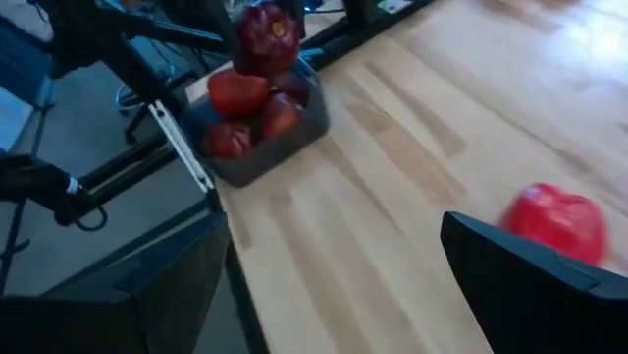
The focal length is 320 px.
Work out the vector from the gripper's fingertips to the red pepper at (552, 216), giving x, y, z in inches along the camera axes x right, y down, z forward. (7.1, 0.5, 5.6)
